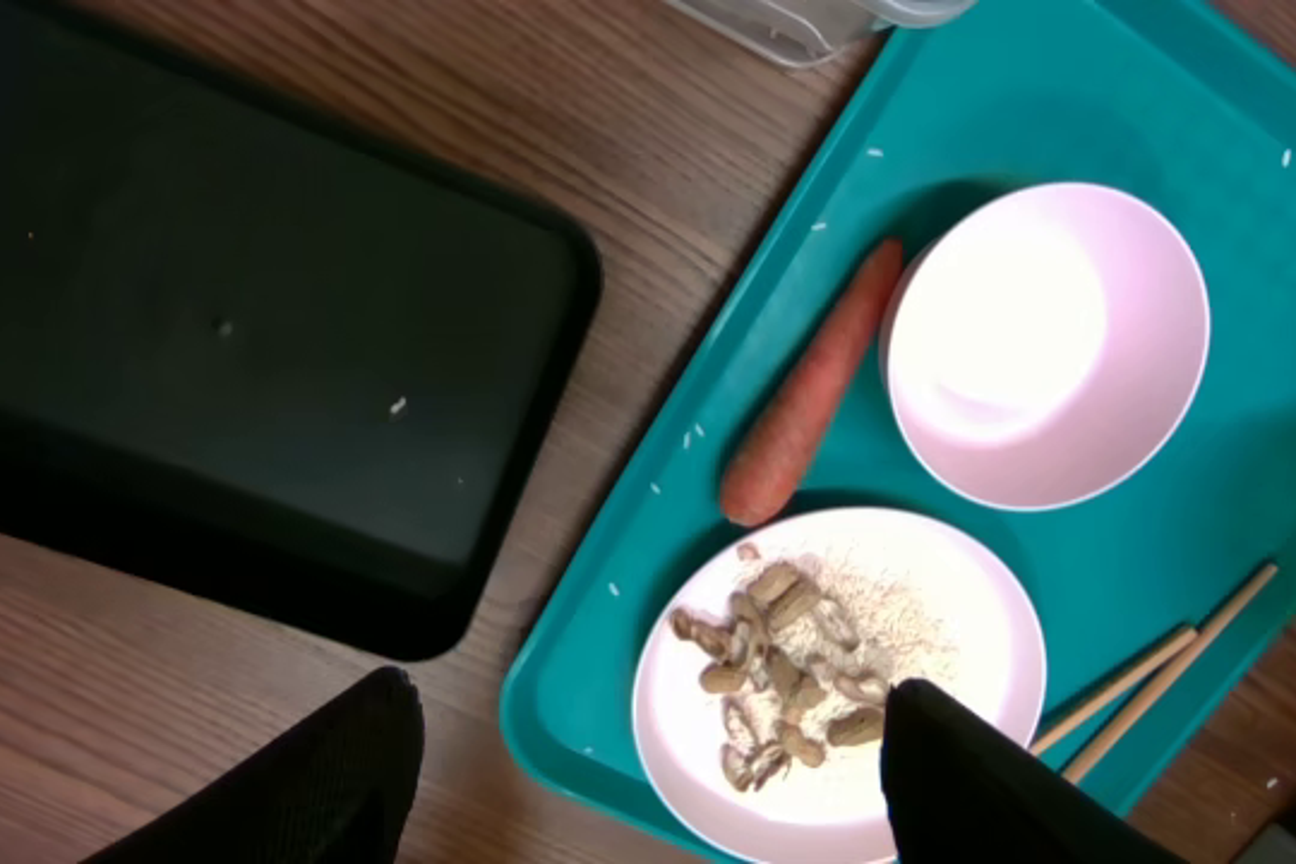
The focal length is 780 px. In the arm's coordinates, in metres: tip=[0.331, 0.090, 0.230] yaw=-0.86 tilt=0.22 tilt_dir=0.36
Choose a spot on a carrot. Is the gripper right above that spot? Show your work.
Carrot: at (778, 452)
Spot straight below the gripper: (610, 374)
Error right in the picture: about 0.067 m
Error up in the picture: about -0.027 m
Picture right, in the arm's axes = (cos(yaw), sin(yaw)) = (cos(-0.86), sin(-0.86)) = (0.652, -0.758)
Picture up, in the arm's axes = (-sin(yaw), cos(yaw)) = (0.758, 0.652)
Move = error right * picture right + error up * picture up = 0.067 * (0.652, -0.758) + (-0.027) * (0.758, 0.652) = (0.023, -0.068) m
Target = tip + move = (0.331, 0.090) + (0.023, -0.068) = (0.354, 0.022) m
Length of the move = sqrt(0.023^2 + (-0.068)^2) = 0.072 m
Lined up (within 0.02 m)? 0.072 >= 0.02, so no
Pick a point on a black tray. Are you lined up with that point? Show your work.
Black tray: at (198, 277)
Spot straight below the gripper: (610, 374)
Error right in the picture: about -0.160 m
Error up in the picture: about 0.039 m
Picture right, in the arm's axes = (cos(yaw), sin(yaw)) = (cos(-0.86), sin(-0.86)) = (0.652, -0.758)
Picture up, in the arm's axes = (-sin(yaw), cos(yaw)) = (0.758, 0.652)
Move = error right * picture right + error up * picture up = -0.160 * (0.652, -0.758) + 0.039 * (0.758, 0.652) = (-0.075, 0.147) m
Target = tip + move = (0.331, 0.090) + (-0.075, 0.147) = (0.256, 0.237) m
Length of the move = sqrt((-0.075)^2 + 0.147^2) = 0.165 m
Lined up (within 0.02 m)? 0.165 >= 0.02, so no
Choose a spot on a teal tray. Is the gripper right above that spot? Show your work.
Teal tray: at (1124, 94)
Spot straight below the gripper: (610, 374)
Error right in the picture: about 0.203 m
Error up in the picture: about 0.113 m
Picture right, in the arm's axes = (cos(yaw), sin(yaw)) = (cos(-0.86), sin(-0.86)) = (0.652, -0.758)
Picture up, in the arm's axes = (-sin(yaw), cos(yaw)) = (0.758, 0.652)
Move = error right * picture right + error up * picture up = 0.203 * (0.652, -0.758) + 0.113 * (0.758, 0.652) = (0.218, -0.080) m
Target = tip + move = (0.331, 0.090) + (0.218, -0.080) = (0.549, 0.010) m
Length of the move = sqrt(0.218^2 + (-0.080)^2) = 0.232 m
Lined up (within 0.02 m)? 0.232 >= 0.02, so no
